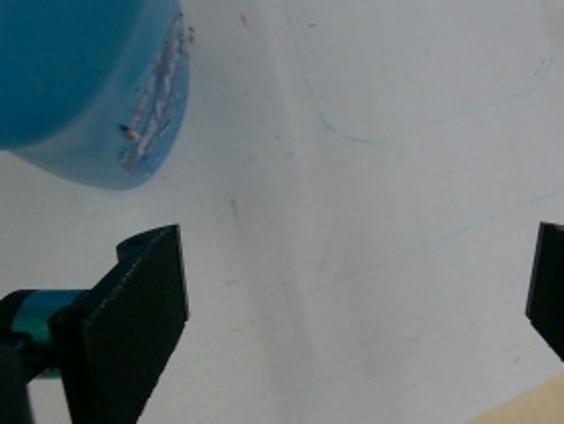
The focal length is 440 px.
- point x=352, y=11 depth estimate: 25.6 cm
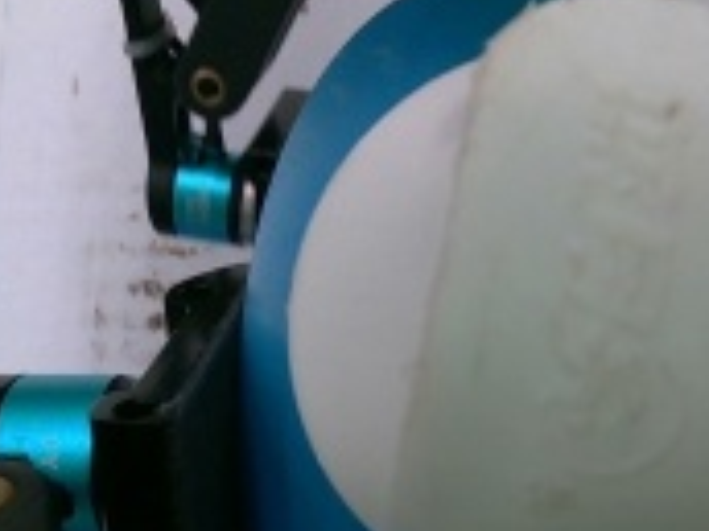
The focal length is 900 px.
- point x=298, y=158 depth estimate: 9.0 cm
